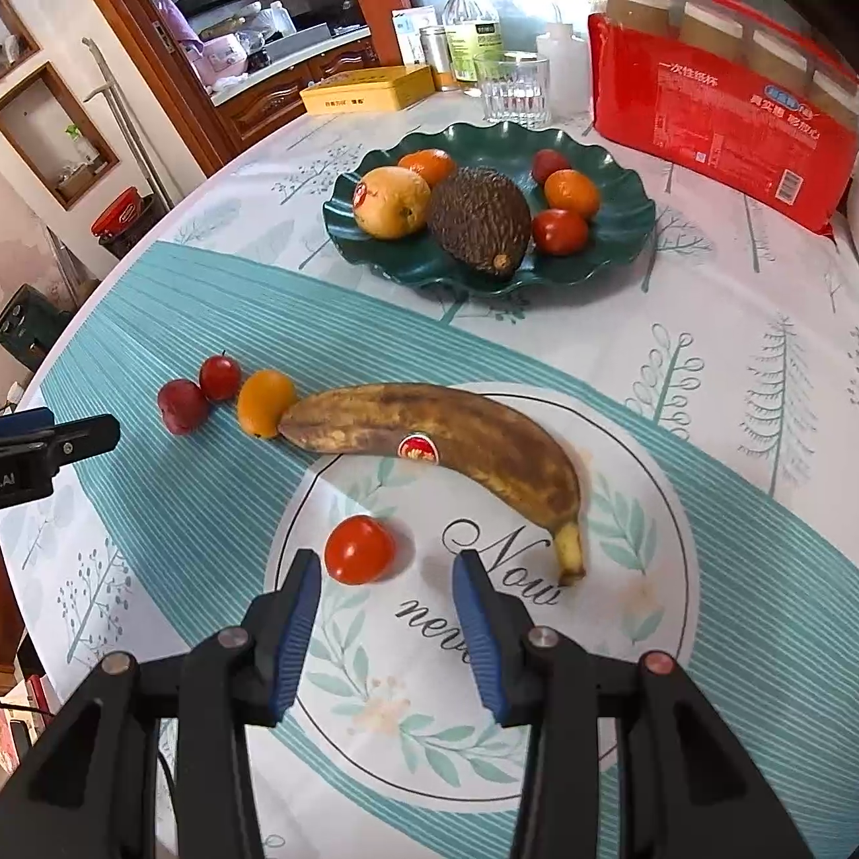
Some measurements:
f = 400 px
the tomato at (x=360, y=549) aperture needed	3.1 centimeters.
the tomato at (x=360, y=549) distance to camera	16.0 centimeters.
distance from camera to the banana at (x=438, y=443)	16.2 centimeters.
